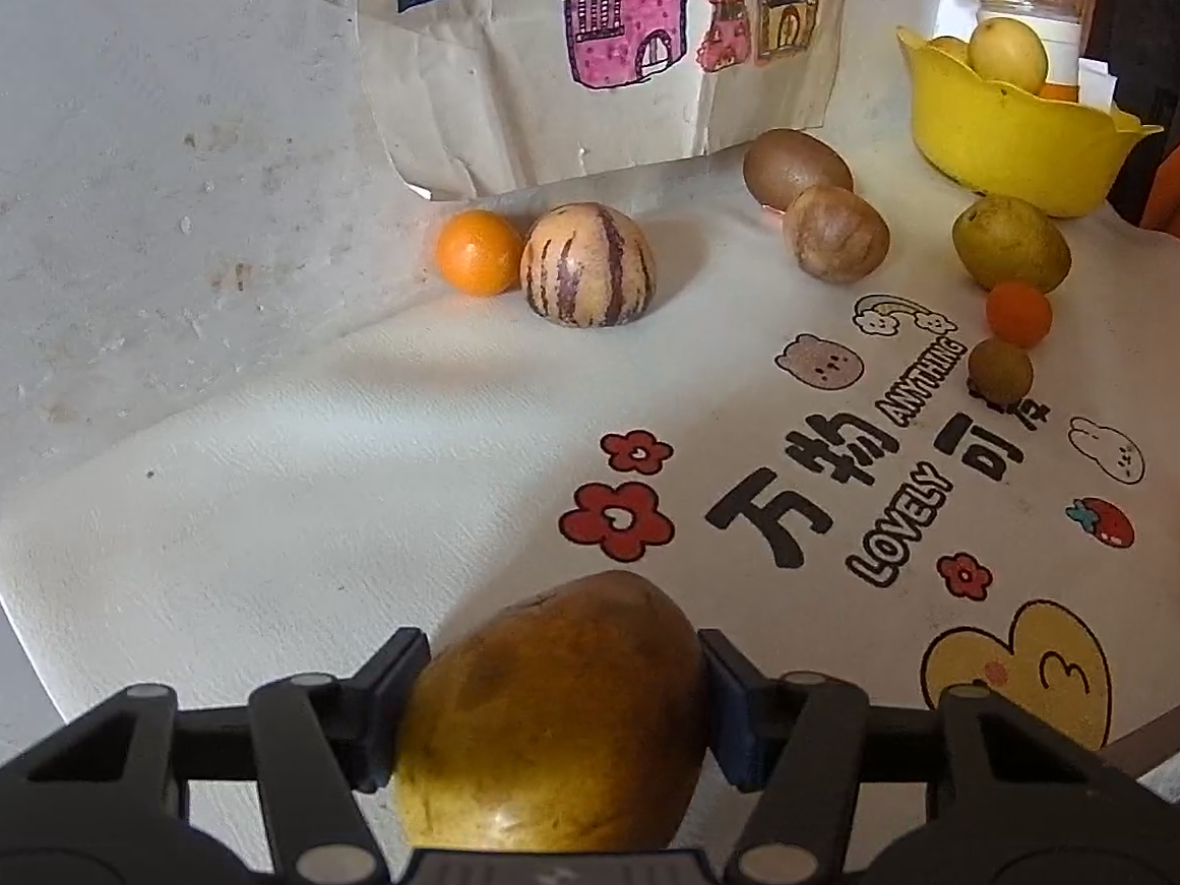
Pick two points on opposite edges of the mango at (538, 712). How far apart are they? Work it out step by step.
Physical span ≈ 4.8 cm
Edges: (405, 712), (704, 712)
Apparent span = 704 - 405 = 299 px
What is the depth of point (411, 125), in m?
0.237
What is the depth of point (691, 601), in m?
0.193
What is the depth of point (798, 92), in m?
0.419
